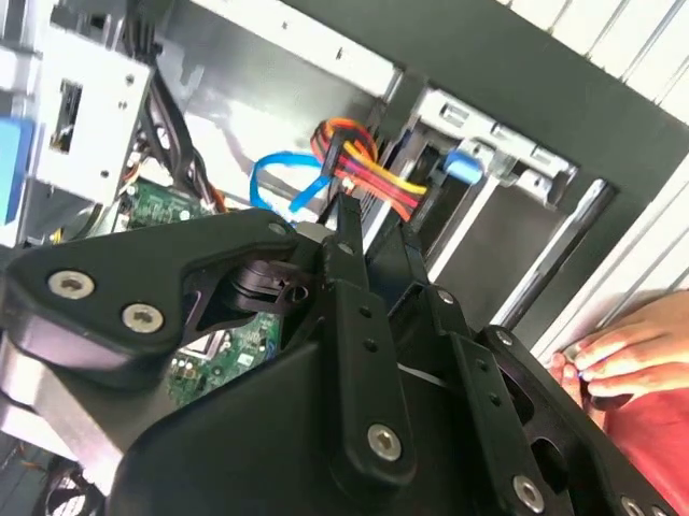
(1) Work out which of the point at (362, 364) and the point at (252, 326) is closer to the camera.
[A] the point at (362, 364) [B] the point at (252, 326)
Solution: [A] the point at (362, 364)
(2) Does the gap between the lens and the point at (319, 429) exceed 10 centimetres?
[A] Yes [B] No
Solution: [B] No
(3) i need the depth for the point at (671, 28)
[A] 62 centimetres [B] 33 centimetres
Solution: [B] 33 centimetres
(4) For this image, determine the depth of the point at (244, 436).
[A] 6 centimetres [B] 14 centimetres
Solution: [A] 6 centimetres
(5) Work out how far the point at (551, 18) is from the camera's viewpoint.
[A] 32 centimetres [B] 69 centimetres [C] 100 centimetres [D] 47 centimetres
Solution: [A] 32 centimetres
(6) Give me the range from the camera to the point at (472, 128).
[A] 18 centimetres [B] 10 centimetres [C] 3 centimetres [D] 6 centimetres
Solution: [A] 18 centimetres
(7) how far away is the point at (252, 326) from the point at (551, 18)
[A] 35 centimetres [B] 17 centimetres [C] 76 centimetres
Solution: [A] 35 centimetres
